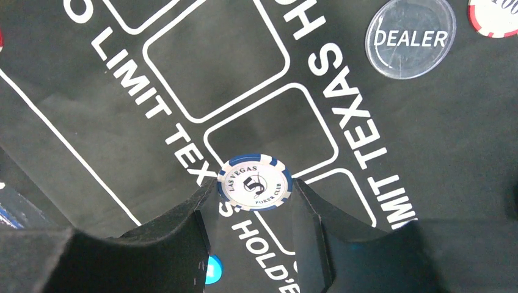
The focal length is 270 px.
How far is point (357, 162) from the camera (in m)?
0.208
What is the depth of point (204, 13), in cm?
17.9
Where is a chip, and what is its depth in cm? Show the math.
Position in the image: (254, 177)
Edges: (218, 182), (291, 182)
Size in the image = 291 - 218 = 73 px
Real size ≈ 3.9 cm
Distance = focal length × real size / size in the image = 270 × 3.9 / 73 = 14.4 cm
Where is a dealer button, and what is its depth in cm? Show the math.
Position in the image: (412, 27)
Edges: (366, 39), (453, 39)
Size in the image = 453 - 366 = 87 px
Real size ≈ 5.1 cm
Distance = focal length × real size / size in the image = 270 × 5.1 / 87 = 15.8 cm
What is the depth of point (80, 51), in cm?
20.6
